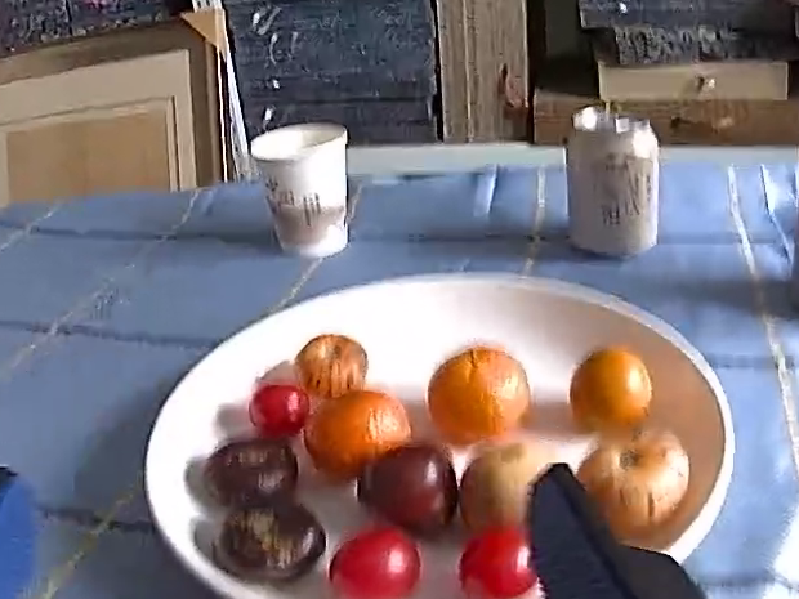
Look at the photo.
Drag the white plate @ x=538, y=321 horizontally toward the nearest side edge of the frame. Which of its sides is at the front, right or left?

right

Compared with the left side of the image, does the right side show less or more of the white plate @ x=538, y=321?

more

